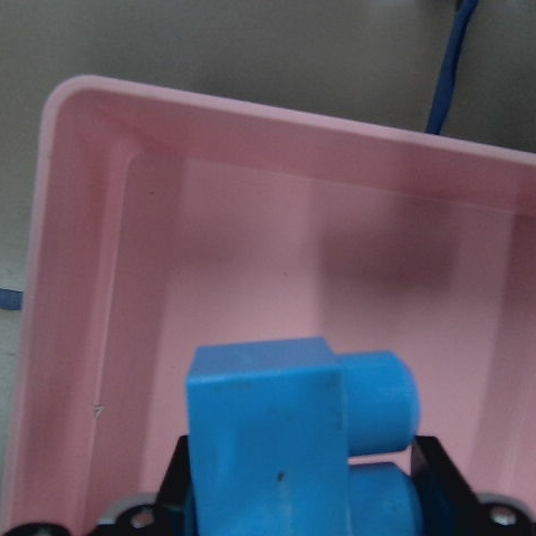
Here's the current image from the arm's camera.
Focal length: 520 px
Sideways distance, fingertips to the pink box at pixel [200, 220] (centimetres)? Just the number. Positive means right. -5.3
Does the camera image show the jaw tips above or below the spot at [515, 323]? below
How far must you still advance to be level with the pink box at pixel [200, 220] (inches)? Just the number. 4.8
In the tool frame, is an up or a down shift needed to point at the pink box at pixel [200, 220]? up
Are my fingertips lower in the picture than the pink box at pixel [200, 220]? yes
